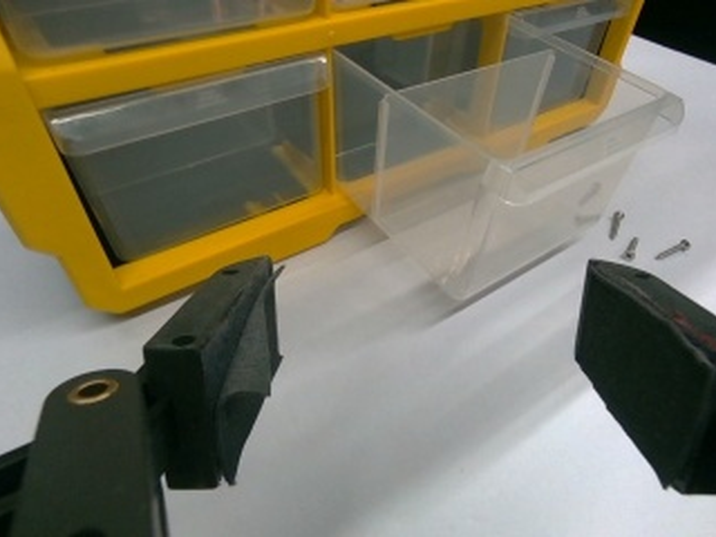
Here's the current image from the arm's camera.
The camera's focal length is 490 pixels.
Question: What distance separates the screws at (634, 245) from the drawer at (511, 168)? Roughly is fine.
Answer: 17 centimeters

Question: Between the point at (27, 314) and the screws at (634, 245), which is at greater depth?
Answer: the screws at (634, 245)

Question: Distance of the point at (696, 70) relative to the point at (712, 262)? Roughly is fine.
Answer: 33 centimeters

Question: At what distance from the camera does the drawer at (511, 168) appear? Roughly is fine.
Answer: 17 centimeters

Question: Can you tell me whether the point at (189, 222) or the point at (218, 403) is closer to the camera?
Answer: the point at (218, 403)

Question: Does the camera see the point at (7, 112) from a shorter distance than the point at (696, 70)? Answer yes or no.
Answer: yes

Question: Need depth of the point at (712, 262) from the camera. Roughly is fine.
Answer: 28 centimeters

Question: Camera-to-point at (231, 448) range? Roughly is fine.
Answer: 8 centimeters

